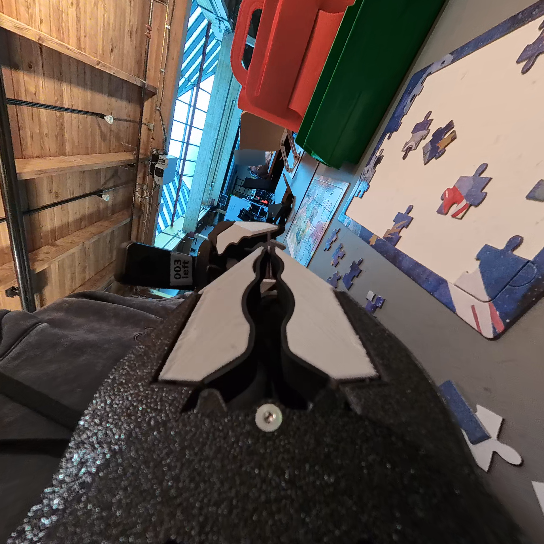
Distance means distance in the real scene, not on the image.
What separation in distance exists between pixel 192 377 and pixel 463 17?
43.3 centimetres

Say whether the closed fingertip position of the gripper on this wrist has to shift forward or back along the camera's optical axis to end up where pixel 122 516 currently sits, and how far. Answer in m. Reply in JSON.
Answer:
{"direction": "back", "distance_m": 0.114}

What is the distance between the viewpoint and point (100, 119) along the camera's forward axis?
3539mm

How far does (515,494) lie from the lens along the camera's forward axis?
0.10 metres

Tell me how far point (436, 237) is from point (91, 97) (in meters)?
4.75

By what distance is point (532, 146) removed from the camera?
0.14 meters

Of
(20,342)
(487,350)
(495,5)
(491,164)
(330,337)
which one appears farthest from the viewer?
(20,342)

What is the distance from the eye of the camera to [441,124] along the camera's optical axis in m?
0.23

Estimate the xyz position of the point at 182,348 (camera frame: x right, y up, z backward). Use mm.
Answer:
(-28, -24, -72)

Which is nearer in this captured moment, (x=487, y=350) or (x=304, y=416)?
(x=304, y=416)

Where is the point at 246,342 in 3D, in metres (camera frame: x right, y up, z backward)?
(-0.008, -0.023, -0.074)

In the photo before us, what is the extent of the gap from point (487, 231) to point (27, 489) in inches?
16.18

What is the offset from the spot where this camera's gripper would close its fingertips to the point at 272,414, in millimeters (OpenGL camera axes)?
(1, -49, 98)

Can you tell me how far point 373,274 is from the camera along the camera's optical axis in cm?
25.4

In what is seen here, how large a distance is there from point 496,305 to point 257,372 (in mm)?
286

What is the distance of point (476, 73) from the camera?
20.7 cm

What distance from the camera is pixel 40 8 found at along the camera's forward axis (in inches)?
90.70

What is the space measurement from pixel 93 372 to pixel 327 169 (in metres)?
0.60

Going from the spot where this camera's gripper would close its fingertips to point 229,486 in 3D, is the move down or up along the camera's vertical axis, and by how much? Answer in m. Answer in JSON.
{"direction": "down", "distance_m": 0.054}

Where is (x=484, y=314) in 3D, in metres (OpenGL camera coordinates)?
(0.127, -0.025, -0.137)

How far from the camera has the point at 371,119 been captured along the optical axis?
0.37m

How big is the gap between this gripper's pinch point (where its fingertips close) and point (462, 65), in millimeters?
281

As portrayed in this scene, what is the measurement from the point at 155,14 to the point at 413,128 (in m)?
5.80

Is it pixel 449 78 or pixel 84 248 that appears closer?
pixel 449 78

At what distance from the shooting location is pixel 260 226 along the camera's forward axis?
7.20 inches

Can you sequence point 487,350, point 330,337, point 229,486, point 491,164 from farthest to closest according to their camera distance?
point 491,164 → point 487,350 → point 330,337 → point 229,486
